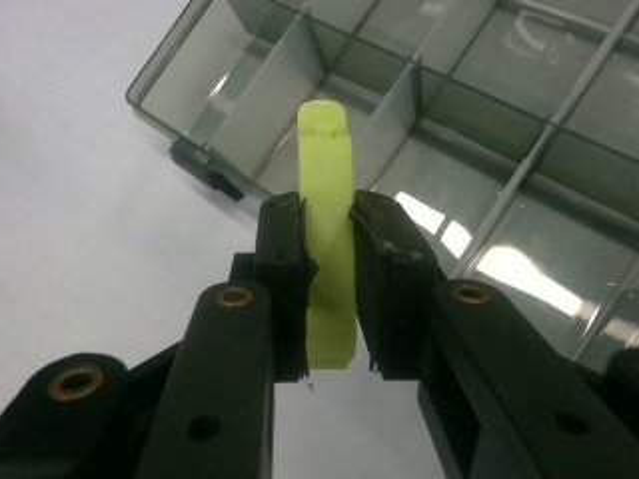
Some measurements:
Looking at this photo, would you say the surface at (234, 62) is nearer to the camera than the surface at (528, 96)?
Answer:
No
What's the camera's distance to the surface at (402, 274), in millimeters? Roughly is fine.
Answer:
74 mm
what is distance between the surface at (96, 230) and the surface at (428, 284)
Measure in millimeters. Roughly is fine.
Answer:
197 mm
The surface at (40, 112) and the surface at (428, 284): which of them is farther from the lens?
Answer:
The surface at (40, 112)
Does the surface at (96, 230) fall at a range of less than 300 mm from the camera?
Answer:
Yes
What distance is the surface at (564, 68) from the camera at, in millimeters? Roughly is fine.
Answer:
174 mm
